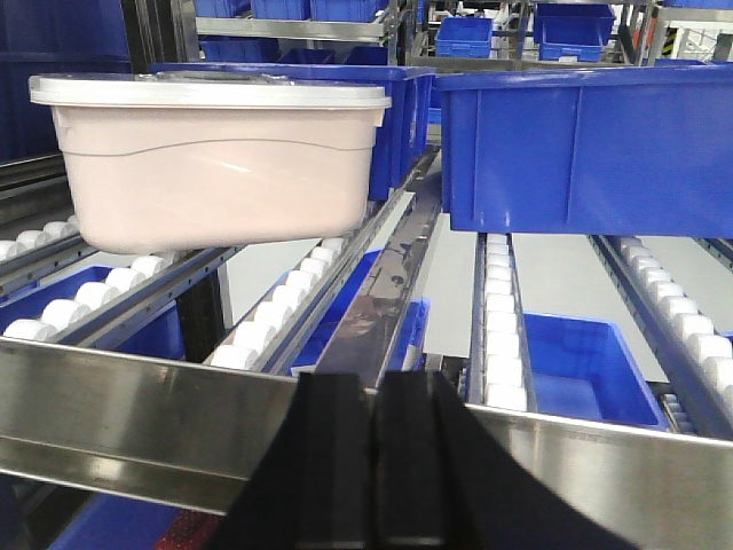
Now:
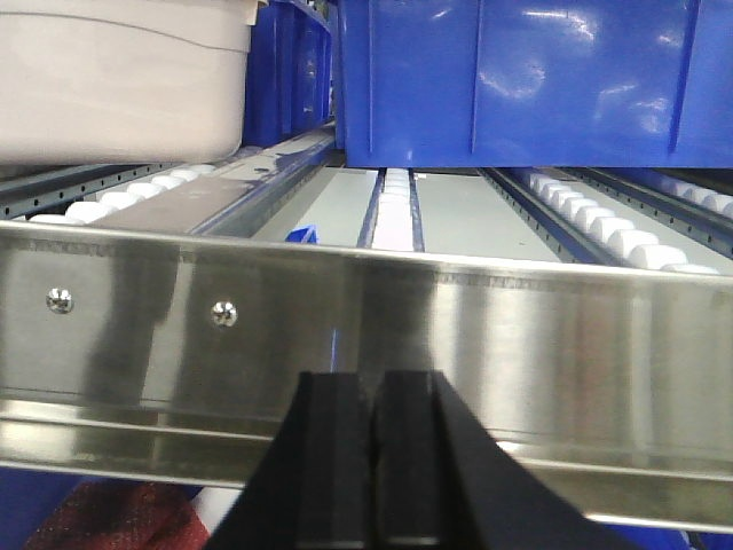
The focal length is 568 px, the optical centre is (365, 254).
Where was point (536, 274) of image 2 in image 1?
[615, 434]
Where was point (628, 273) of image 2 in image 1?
[685, 439]
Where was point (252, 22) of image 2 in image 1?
[379, 124]
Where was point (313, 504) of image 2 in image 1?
on the gripper
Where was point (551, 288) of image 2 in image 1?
[629, 444]
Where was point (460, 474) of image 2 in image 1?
on the gripper
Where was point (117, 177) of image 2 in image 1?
hidden
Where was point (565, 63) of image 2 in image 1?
[659, 146]
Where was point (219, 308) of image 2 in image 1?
hidden
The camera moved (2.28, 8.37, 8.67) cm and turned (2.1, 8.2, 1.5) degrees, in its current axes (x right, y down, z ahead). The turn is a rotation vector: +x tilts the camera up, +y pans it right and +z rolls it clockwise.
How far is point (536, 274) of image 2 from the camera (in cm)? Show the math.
Same point in image 1: (615, 434)
Lens distortion: small
Without the rotation = (615, 434) rotated by (-2.1, -8.2, -1.5) degrees = (530, 442)
Disparity in y = 442 - 274 = 168 px
Pixels from centre = 442 - 254 = 188 px
Depth = (focal length × move down - pixels from centre × move ahead) / disparity = (568 × 8.37 - 188 × 8.67) / 168 = (4754.16 - 1629.96) / 168 = 3124.2 / 168 = 18.6 cm
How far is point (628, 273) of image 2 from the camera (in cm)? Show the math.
Same point in image 1: (685, 439)
Lens distortion: small
Without the rotation = (685, 439) rotated by (-2.1, -8.2, -1.5) degrees = (593, 442)
Disparity in y = 442 - 273 = 169 px
Pixels from centre = 442 - 254 = 188 px
Depth = (focal length × move down - pixels from centre × move ahead) / disparity = (568 × 8.37 - 188 × 8.67) / 169 = (4754.16 - 1629.96) / 169 = 3124.2 / 169 = 18.5 cm
